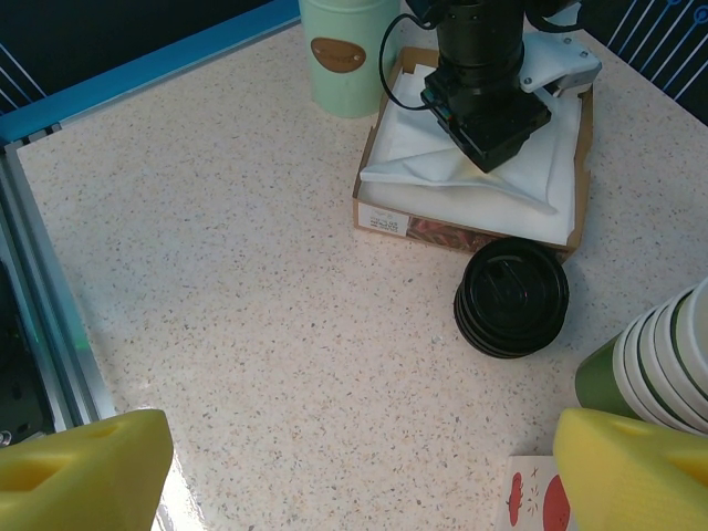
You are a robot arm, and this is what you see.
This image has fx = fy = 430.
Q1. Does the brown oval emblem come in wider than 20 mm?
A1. yes

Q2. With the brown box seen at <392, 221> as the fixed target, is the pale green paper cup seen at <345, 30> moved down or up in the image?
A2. down

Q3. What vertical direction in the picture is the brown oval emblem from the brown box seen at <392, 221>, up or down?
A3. up

